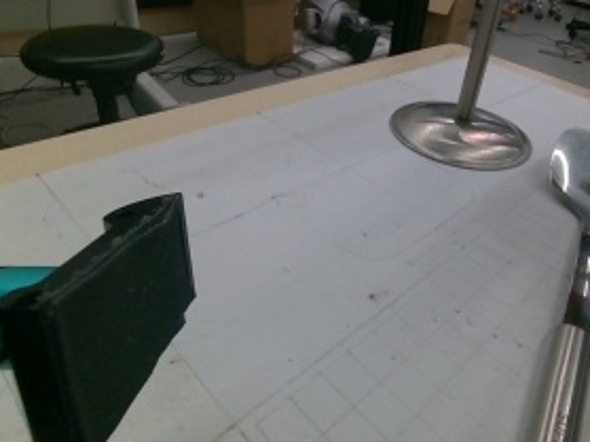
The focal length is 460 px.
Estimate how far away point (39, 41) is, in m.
1.112
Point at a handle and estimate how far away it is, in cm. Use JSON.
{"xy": [559, 415], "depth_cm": 22.1}
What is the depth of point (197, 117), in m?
0.463
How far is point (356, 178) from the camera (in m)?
0.393
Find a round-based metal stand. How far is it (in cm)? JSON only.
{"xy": [462, 136], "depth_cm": 46.8}
